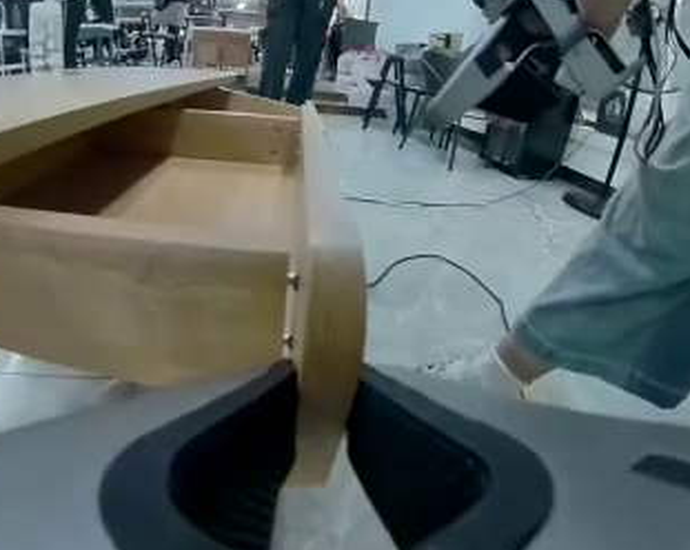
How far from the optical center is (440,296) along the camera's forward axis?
2.790 feet

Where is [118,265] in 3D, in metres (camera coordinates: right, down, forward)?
(-0.086, -0.001, 0.112)

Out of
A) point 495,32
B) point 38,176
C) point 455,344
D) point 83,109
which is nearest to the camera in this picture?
point 83,109

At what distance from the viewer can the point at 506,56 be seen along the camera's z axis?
0.206 m

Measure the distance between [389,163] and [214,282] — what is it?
1.858 m

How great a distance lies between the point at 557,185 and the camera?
2.054m

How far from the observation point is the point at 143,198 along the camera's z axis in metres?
0.258

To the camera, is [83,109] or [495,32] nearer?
[83,109]

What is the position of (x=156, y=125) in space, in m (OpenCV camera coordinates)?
(-0.254, -0.193, 0.376)

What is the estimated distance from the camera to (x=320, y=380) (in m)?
0.097

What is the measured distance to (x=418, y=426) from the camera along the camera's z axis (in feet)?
0.280

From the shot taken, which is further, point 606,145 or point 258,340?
point 606,145

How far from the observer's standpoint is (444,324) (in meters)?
0.758

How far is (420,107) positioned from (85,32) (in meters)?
3.238

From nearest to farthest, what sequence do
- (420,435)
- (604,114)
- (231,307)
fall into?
(420,435) → (231,307) → (604,114)

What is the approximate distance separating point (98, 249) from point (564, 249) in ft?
4.732

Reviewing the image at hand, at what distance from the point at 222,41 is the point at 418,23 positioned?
2.194m

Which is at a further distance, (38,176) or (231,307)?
(38,176)

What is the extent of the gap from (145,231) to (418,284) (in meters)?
0.817

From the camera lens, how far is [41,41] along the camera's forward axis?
1.307 ft

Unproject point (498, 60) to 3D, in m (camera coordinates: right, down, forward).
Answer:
(0.121, -0.156, 0.209)

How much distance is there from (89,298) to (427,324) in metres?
0.701

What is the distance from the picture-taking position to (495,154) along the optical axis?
2.062m
